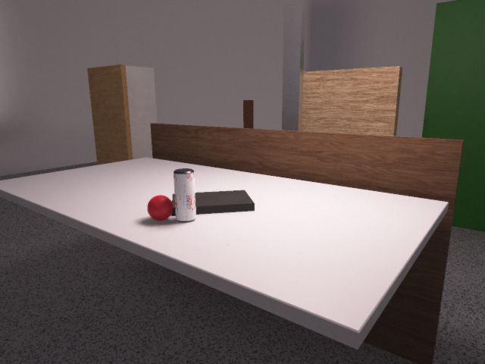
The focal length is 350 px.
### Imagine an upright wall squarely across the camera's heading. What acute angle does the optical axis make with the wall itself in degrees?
77 deg.

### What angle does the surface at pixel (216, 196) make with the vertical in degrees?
90 deg.

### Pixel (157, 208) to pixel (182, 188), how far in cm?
8 cm.

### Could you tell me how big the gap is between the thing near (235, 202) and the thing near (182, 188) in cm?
1 cm.

